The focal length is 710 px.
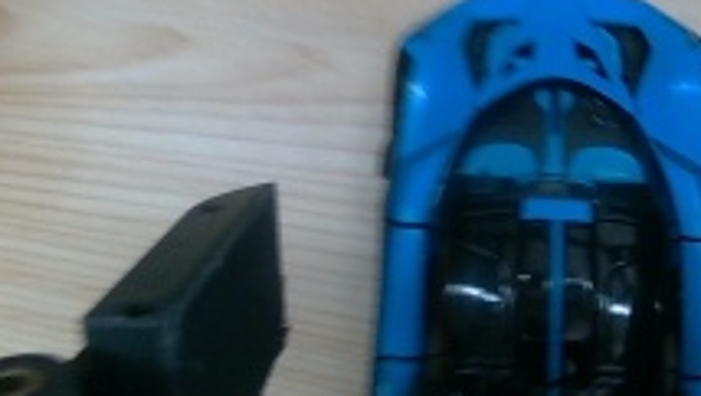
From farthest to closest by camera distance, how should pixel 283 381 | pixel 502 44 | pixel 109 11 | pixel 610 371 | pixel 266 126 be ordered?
pixel 109 11 → pixel 266 126 → pixel 283 381 → pixel 502 44 → pixel 610 371

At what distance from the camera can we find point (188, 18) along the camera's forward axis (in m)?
0.19

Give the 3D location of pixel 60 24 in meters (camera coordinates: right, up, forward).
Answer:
(-0.074, 0.045, 0.195)

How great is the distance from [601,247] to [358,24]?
9.9cm

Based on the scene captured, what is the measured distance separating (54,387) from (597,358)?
6.5 cm

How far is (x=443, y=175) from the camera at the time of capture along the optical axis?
110mm

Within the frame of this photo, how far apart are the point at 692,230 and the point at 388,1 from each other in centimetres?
10.4

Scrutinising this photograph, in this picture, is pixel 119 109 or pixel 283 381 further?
pixel 119 109

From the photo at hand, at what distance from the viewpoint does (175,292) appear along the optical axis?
73 millimetres

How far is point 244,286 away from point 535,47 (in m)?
0.07

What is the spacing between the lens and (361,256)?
0.516 ft

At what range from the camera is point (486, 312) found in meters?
0.10

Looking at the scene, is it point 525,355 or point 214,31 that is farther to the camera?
point 214,31

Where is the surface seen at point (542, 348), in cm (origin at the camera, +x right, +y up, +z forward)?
(2.6, -2.0, 9.4)

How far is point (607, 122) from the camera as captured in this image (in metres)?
0.11

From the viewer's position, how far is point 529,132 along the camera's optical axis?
0.11 metres

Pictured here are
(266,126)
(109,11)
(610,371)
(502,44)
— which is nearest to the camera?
(610,371)

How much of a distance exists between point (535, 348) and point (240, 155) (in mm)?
97

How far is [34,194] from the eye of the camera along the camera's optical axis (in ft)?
0.58

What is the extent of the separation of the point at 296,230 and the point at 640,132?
81 mm

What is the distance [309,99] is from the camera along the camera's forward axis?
0.568ft

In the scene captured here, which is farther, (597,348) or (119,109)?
(119,109)

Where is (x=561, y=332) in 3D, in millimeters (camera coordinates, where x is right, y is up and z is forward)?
(29, -18, 94)
